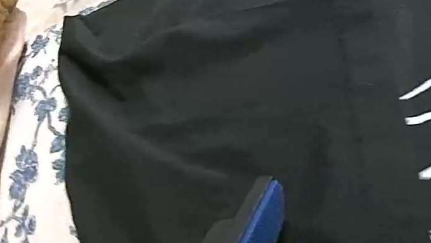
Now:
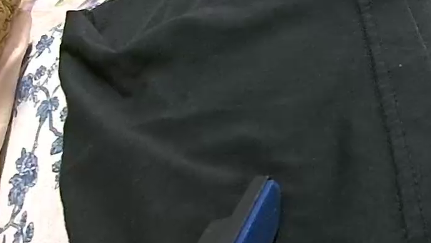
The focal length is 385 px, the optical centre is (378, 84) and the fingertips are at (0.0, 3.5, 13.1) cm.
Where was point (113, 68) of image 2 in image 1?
[110, 74]
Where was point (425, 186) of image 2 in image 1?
[389, 189]
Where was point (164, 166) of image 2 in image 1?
[160, 168]
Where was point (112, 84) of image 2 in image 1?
[109, 89]
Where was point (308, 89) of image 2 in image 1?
[289, 101]
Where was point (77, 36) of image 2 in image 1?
[76, 42]
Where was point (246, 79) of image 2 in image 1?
[234, 90]
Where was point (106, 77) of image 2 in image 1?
[104, 83]
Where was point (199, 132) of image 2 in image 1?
[191, 137]
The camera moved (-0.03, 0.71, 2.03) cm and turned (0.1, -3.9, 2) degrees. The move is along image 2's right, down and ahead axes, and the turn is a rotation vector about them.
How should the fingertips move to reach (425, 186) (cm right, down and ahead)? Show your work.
Same point in image 1: (389, 189)
Lens distortion: small
With the camera's turn undone = (389, 189) rotated by (-0.1, 3.9, -2) degrees = (419, 189)
Parallax in x = 419 - 425 = -6 px, too small to triangulate
Depth by eye: about 11.7 cm
Right of the camera = (x - centre x) * depth / focal length = (425 - 378) * 11.7 / 385 = 1.4 cm
Down from the camera = (y - centre y) * depth / focal length = (186 - 84) * 11.7 / 385 = 3.1 cm
Offset = (right, down, depth) - fingertips = (1.4, 3.1, 11.7) - (0.0, 3.5, 13.1) = (1.4, -0.4, -1.4) cm
If I closed now, would that point be between the fingertips? yes
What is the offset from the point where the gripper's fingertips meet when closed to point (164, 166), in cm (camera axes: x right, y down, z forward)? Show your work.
Same point in image 1: (160, 168)
Lens distortion: large, but it mostly cancels out here
With the camera's turn undone = (160, 168) rotated by (-0.1, 3.9, -2) degrees = (196, 173)
Parallax in x = 196 - 164 = 32 px
Pixels from centre = 196 - 378 = -182 px
Depth = (focal length * move right - pixels from centre * move ahead) / parallax = (385 * (-0.03) - (-182) * 2.03) / 32 = (-11.55 - (-369.46)) / 32 = 357.91 / 32 = 11.2 cm
Right of the camera: about -7.2 cm
Down from the camera: about 2.8 cm
Offset = (right, down, depth) - fingertips = (-7.2, 2.8, 11.2) - (0.0, 3.5, 13.1) = (-7.2, -0.7, -1.9) cm
If I closed now, would that point be between the fingertips? no
